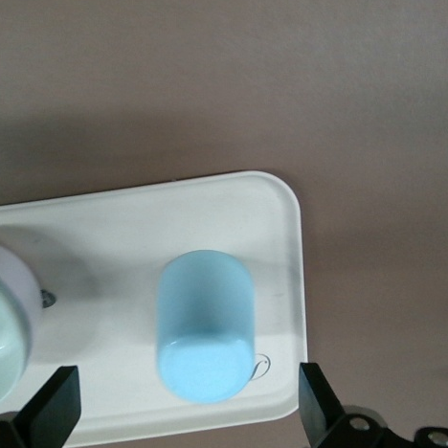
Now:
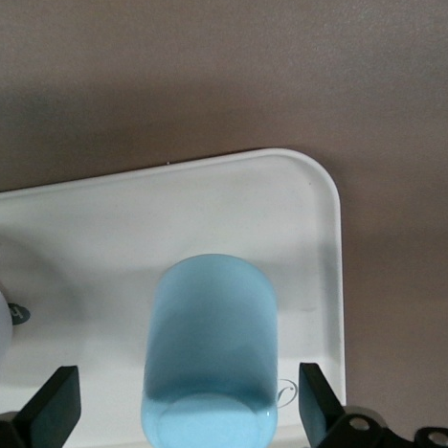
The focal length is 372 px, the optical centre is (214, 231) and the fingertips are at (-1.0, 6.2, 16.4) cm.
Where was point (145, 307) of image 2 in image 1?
[151, 292]
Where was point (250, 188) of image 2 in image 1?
[234, 199]
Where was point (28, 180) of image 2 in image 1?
[63, 191]
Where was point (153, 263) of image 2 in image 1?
[159, 257]
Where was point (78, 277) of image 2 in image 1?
[99, 267]
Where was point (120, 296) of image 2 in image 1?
[132, 283]
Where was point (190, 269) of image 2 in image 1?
[188, 261]
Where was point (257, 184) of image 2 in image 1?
[239, 197]
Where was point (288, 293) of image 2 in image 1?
[263, 281]
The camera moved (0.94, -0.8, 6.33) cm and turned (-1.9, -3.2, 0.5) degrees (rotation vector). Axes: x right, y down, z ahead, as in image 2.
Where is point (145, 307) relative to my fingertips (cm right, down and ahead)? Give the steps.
Match in image 1: (151, 292)
Lens distortion: small
Corrected for the turn = (151, 292) rotated by (1.9, 3.2, -0.5) degrees = (173, 279)
Parallax in x = 173 - 145 = 28 px
Pixels from centre = 173 - 214 = -41 px
Depth = (focal length * move right - pixels from centre * move ahead) / parallax = (372 * 0.94 - (-41) * 6.33) / 28 = (349.68 - (-259.53)) / 28 = 609.21 / 28 = 21.8 cm
Right of the camera = (x - centre x) * depth / focal length = (145 - 214) * 21.8 / 372 = -4.0 cm
Down from the camera = (y - centre y) * depth / focal length = (307 - 231) * 21.8 / 372 = 4.5 cm
Offset = (right, down, depth) - fingertips = (-4.0, 4.5, 21.8) - (-1.0, 6.2, 16.4) = (-3.0, -1.7, 5.4) cm
Between the fingers? no
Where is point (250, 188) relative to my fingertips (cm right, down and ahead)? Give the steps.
Match in image 1: (234, 199)
Lens distortion: small
Corrected for the turn = (234, 199) rotated by (1.9, 3.2, -0.5) degrees = (255, 186)
Parallax in x = 255 - 250 = 5 px, too small to triangulate
Estimated depth ~ 19.3 cm
Right of the camera = (x - centre x) * depth / focal length = (250 - 214) * 19.3 / 372 = 1.9 cm
Down from the camera = (y - centre y) * depth / focal length = (188 - 231) * 19.3 / 372 = -2.2 cm
Offset = (right, down, depth) - fingertips = (1.9, -2.2, 19.3) - (-1.0, 6.2, 16.4) = (2.9, -8.4, 2.9) cm
Between the fingers? no
